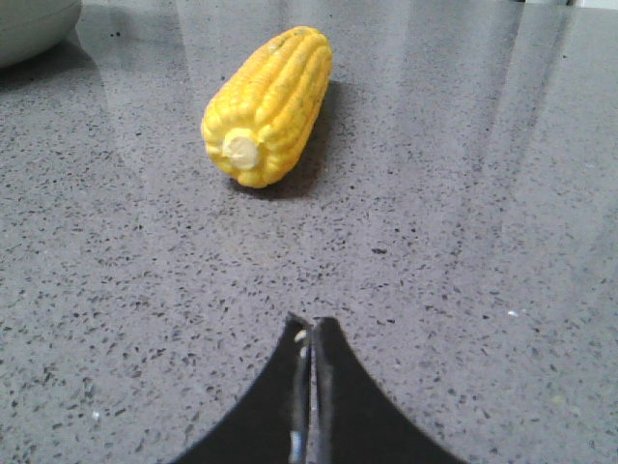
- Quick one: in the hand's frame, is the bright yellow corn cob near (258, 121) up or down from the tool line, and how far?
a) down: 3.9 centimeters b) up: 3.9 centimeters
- b
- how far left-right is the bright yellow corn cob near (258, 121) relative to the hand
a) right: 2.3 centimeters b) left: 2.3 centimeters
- b
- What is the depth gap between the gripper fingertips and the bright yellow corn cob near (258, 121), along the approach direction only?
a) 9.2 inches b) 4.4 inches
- b
